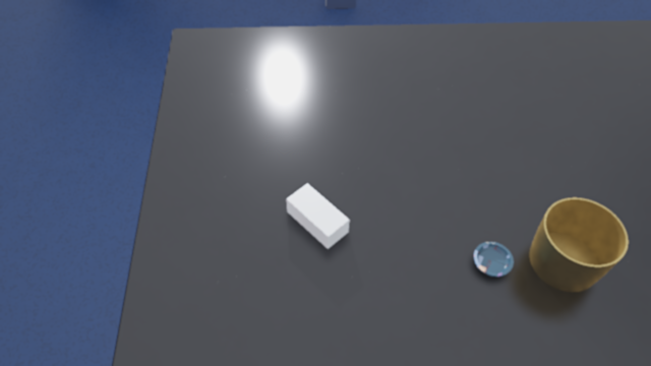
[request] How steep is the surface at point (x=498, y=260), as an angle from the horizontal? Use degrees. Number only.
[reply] 1
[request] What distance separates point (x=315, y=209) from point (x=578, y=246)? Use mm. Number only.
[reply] 357
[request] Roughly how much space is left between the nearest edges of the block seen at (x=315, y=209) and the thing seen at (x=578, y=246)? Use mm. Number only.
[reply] 240
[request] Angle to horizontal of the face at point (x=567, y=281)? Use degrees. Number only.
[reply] 85
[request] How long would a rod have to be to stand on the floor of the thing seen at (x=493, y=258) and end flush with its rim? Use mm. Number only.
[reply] 8
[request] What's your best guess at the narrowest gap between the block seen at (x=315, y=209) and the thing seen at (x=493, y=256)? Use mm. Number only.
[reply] 169
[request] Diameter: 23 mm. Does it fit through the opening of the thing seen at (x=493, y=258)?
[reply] Yes
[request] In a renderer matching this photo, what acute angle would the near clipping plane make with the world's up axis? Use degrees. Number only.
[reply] 53
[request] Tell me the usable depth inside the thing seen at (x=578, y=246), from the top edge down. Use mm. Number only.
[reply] 73
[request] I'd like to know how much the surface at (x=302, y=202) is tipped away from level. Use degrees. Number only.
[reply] 0
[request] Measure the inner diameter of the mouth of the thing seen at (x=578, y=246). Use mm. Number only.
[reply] 95
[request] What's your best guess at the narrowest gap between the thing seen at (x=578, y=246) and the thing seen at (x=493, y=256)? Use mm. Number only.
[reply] 25
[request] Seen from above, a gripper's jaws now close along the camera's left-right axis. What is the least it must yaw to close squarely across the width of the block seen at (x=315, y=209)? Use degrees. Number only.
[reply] 45
